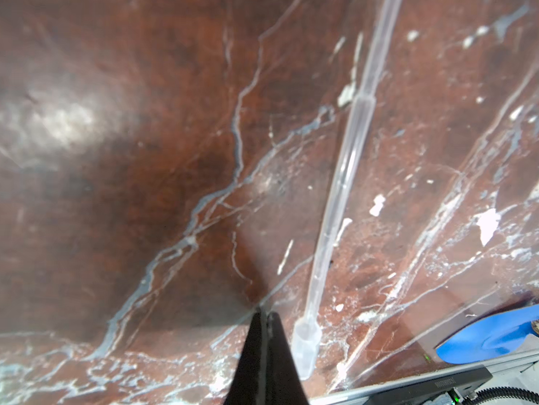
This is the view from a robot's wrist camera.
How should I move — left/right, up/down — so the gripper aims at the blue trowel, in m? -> 0.186 right and 0.102 down
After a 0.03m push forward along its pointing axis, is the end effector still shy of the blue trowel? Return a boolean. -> True
